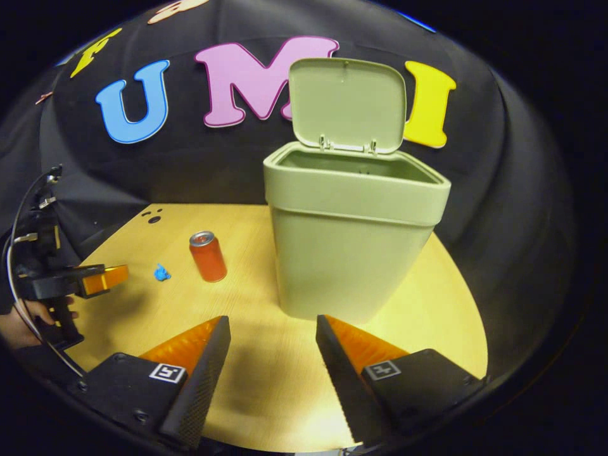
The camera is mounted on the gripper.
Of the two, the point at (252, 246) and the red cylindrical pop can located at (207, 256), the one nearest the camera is the red cylindrical pop can located at (207, 256).
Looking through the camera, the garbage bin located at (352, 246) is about 20.1 centimeters away.
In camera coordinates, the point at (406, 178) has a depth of 27.4 centimeters.
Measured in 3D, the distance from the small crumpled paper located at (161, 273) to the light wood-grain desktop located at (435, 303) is 60.6 centimeters.
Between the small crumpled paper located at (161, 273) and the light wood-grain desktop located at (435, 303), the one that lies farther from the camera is the small crumpled paper.
